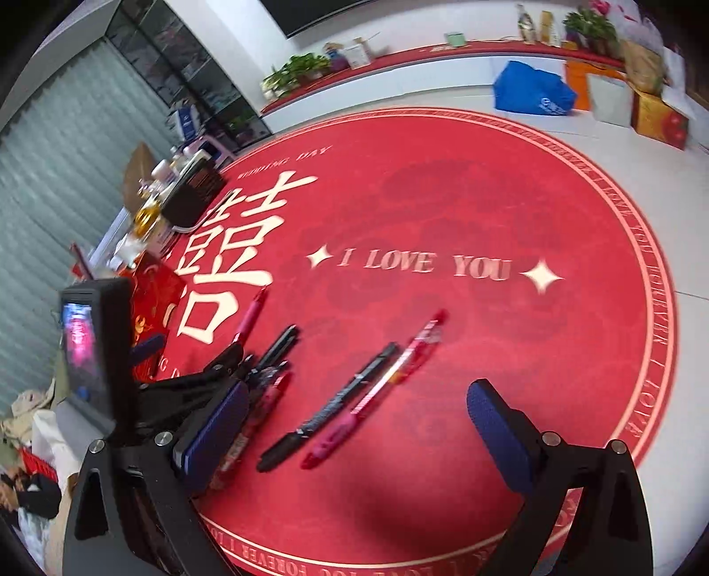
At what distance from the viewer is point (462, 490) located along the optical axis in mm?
120

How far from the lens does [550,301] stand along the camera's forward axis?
148 millimetres

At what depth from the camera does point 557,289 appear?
0.149 meters

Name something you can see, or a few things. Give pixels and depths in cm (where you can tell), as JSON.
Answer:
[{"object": "blue bag", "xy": [532, 93]}, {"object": "red pen", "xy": [381, 386], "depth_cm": 17.2}, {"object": "round red mat", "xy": [443, 213], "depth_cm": 22.1}, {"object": "pink pen", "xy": [251, 317], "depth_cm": 25.2}, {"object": "black pen", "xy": [279, 344], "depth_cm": 21.7}]

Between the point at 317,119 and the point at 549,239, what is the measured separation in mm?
1931

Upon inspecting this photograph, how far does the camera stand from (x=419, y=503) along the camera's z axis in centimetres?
12.5

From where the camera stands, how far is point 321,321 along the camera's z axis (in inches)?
8.64

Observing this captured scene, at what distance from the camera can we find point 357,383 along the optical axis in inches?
6.93

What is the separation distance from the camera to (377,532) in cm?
12.4

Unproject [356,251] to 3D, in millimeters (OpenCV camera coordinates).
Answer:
(-1, -46, 241)

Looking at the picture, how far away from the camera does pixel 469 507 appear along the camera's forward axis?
112 millimetres

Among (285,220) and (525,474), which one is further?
(285,220)

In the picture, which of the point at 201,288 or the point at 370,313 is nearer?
the point at 370,313

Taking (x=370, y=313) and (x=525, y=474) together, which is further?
(x=370, y=313)

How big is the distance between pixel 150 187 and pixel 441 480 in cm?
71.1

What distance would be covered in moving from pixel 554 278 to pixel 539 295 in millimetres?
19

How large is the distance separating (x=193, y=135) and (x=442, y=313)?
8.605 ft

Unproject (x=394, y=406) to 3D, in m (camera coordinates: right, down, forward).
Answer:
(0.023, 0.065, 0.163)
